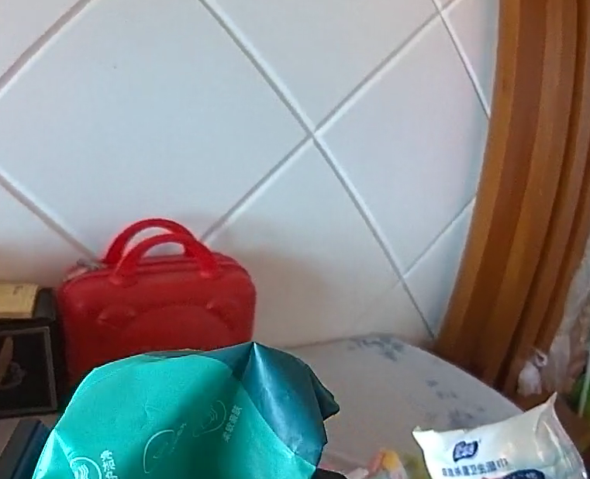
farthest of pixel (x=498, y=312) and pixel (x=29, y=442): pixel (x=498, y=312)
closer to camera (pixel (x=324, y=243) vs pixel (x=179, y=8)): pixel (x=179, y=8)
measured distance pixel (x=222, y=381) to pixel (x=179, y=8): 71.4 cm
true distance pixel (x=457, y=325) to pixel (x=234, y=401): 111.2 cm
distance between pixel (x=498, y=312) and pixel (x=324, y=243): 53.1 cm
pixel (x=457, y=325) distance from viewpoint: 110.9 cm
distance camera to pixel (x=222, y=381): 8.9 cm
sensor-to-pixel (x=234, y=401) distance: 9.0 cm
